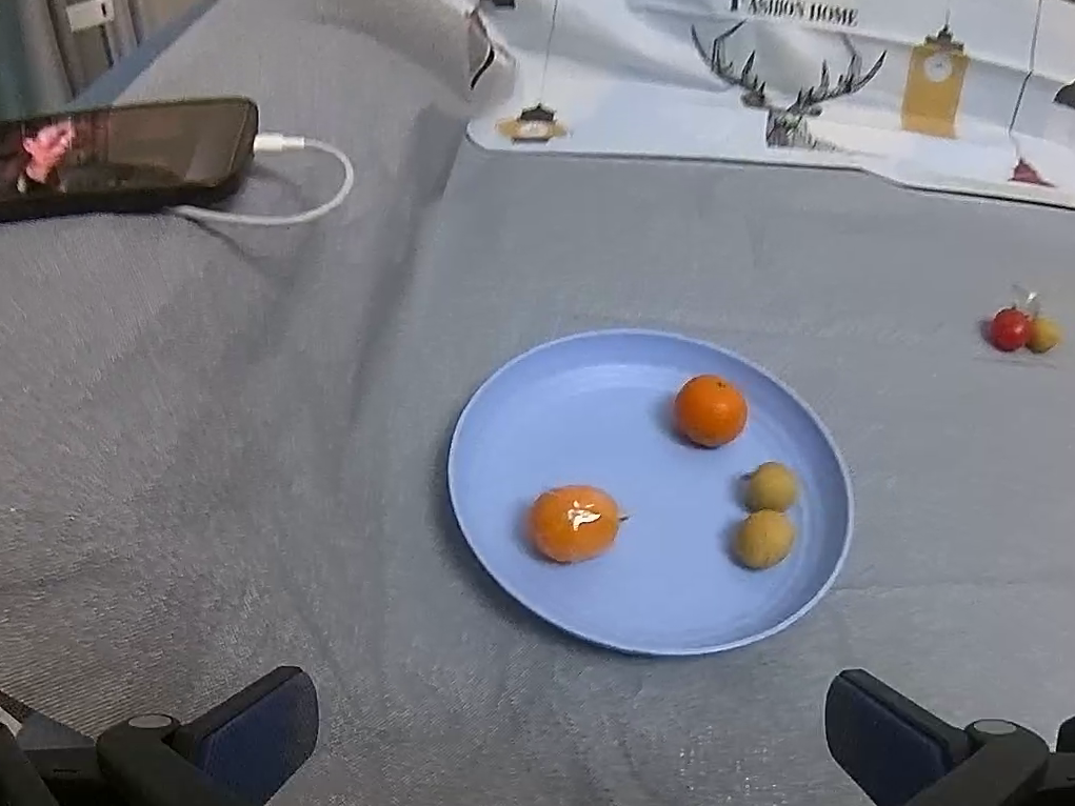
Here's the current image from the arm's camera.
**Question:** To find the small yellow fruit @ (765, 536) in the image after spotting the black phone, should I look right or left?
Options: left | right
**Answer:** right

**Question:** From the camera's angle, does the small yellow fruit @ (765, 536) head right if it's pushed at the black phone?
Options: no | yes
**Answer:** no

**Question:** With a dark bar growing down from the image's top, would the small yellow fruit @ (765, 536) stay uncovered longer than the black phone?
Options: no | yes
**Answer:** yes

